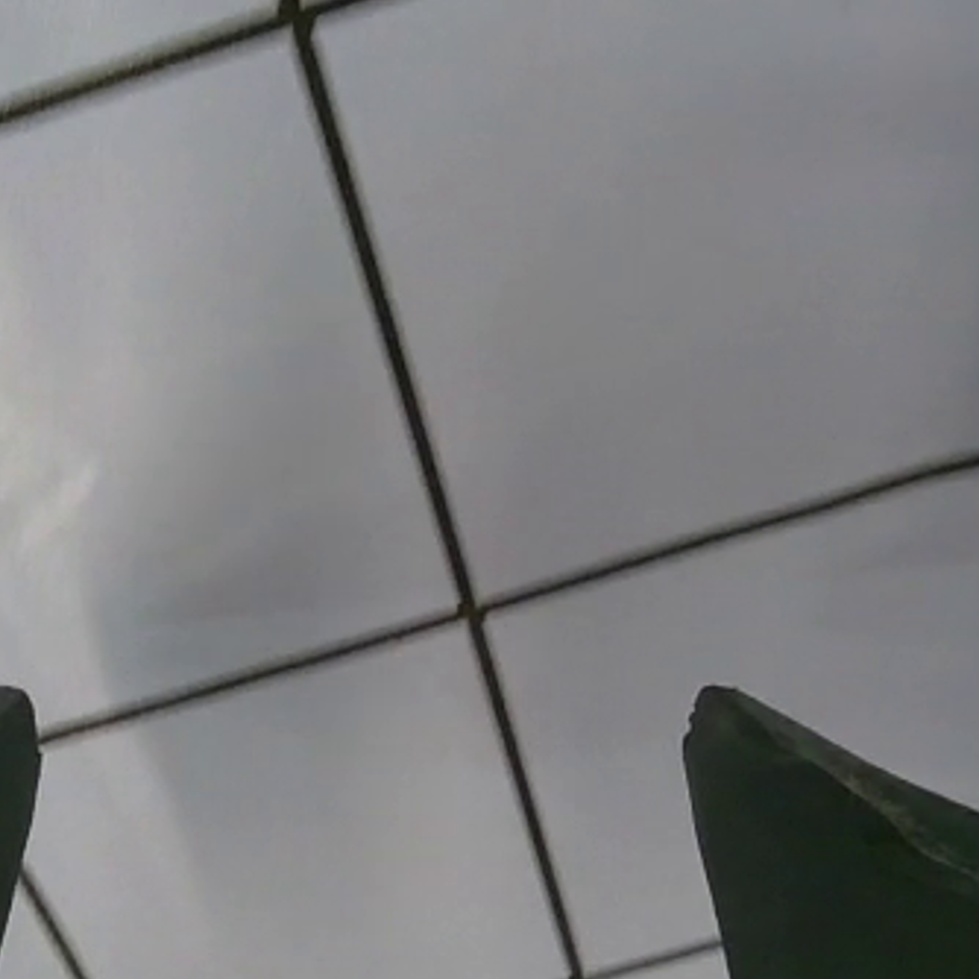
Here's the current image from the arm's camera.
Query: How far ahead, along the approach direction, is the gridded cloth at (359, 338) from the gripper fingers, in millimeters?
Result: 38
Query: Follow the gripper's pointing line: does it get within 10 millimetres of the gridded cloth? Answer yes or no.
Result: No
